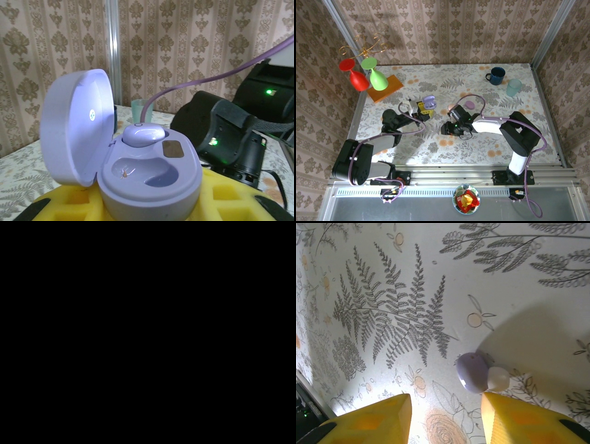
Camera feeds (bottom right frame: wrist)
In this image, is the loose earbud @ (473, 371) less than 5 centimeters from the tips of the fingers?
yes
